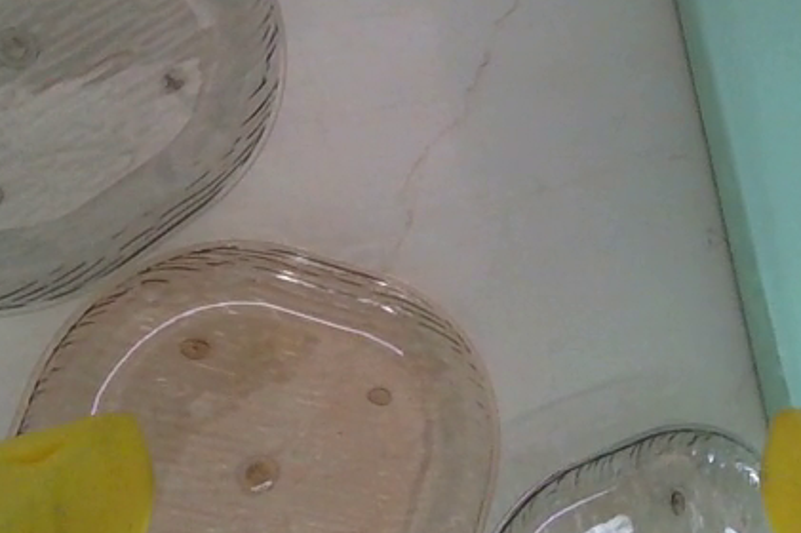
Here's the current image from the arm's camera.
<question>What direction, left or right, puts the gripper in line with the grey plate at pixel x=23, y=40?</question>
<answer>Left</answer>
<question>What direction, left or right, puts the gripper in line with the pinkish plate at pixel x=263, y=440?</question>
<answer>Left</answer>
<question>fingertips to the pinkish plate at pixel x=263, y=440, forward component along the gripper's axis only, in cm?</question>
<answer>Roughly 10.8 centimetres</answer>
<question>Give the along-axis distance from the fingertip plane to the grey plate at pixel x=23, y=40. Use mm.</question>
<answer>Roughly 148 millimetres</answer>
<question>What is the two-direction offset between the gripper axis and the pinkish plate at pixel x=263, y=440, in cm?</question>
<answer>Left: 6.0 centimetres, then down: 10.9 centimetres</answer>
